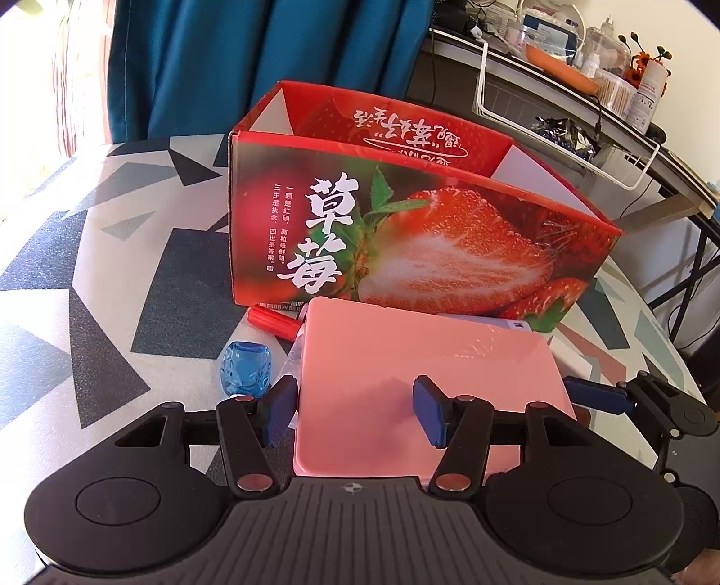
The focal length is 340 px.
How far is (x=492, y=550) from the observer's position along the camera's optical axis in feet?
0.131

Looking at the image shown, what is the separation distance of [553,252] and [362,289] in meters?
0.151

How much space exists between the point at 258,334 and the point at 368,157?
136 mm

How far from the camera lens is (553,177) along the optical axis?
30.0 centimetres

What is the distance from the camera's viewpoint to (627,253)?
101.1 centimetres

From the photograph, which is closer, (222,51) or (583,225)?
(583,225)

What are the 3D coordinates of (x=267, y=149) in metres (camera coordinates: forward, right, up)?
(0.161, -0.045, 0.082)

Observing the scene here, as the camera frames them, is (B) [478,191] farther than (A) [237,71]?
No

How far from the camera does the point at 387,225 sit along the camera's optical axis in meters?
0.201

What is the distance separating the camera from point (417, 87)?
0.687 meters

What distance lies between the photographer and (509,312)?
0.269 m

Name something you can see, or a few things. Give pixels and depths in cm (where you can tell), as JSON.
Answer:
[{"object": "open red strawberry box", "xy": [405, 216], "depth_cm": 19.7}, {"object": "flat pink case", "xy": [428, 370]}, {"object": "red marker", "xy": [275, 321], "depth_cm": 22.2}, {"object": "white wire rack", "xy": [563, 121]}]

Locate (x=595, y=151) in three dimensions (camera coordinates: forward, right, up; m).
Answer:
(0.479, 0.472, 0.295)

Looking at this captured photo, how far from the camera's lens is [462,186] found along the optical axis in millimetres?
184

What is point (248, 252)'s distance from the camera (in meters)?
0.207

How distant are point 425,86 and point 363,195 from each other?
2.326ft

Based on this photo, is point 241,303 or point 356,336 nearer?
point 356,336

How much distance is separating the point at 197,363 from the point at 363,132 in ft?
1.012
